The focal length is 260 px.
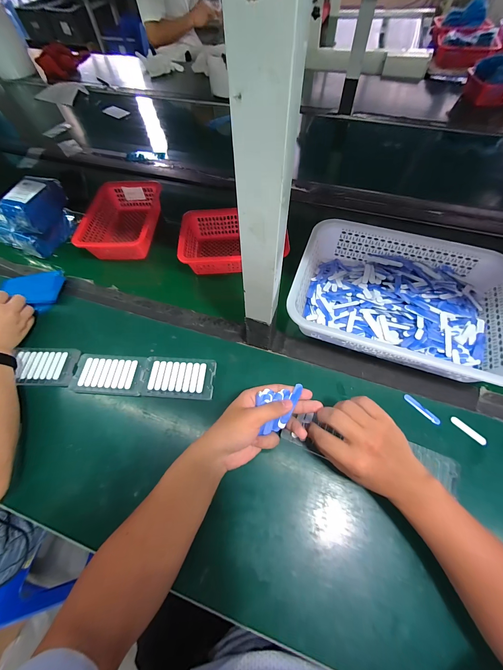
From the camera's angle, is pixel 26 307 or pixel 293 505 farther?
pixel 26 307

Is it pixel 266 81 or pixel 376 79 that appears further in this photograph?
pixel 376 79

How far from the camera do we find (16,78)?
1176 mm

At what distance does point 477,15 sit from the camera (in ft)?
3.666

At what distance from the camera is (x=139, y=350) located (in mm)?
480

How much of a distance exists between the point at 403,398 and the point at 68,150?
1204 mm

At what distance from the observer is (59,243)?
2.040 feet

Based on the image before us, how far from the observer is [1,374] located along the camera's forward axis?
394mm

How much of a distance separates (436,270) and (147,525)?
2.030 feet

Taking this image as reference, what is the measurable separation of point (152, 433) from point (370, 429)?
0.321 meters

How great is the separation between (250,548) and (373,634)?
0.537 ft

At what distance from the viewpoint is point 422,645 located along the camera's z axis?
291 millimetres

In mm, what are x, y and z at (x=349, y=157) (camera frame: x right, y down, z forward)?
(371, -671, 969)

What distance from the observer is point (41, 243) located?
58.5 centimetres

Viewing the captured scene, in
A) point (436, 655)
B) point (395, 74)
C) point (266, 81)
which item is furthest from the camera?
point (395, 74)

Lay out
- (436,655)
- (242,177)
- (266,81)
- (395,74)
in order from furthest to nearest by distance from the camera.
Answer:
(395,74) > (436,655) > (242,177) > (266,81)

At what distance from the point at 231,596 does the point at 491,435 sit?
1.414ft

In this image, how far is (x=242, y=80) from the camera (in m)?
0.158

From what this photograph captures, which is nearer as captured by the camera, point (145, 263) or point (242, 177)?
point (242, 177)

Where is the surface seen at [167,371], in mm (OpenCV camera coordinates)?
(-145, 63, 445)

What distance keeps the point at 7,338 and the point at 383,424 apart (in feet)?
1.962

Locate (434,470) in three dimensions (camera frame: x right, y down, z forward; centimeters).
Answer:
(26.0, 19.2, 36.5)

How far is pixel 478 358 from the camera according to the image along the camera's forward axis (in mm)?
427
